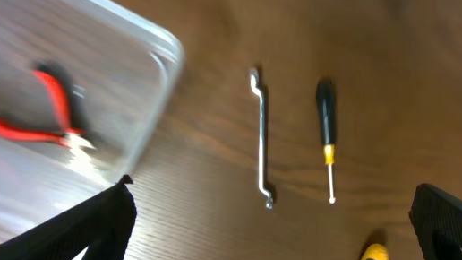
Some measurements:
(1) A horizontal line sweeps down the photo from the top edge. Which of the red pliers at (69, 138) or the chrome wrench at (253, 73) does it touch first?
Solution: the chrome wrench
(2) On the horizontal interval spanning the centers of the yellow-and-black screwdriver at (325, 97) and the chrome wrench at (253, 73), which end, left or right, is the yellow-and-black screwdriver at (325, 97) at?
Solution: right
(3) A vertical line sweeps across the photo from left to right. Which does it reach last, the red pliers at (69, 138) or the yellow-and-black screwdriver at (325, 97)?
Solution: the yellow-and-black screwdriver
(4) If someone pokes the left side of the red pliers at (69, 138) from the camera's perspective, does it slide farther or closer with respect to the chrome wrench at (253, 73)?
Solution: closer
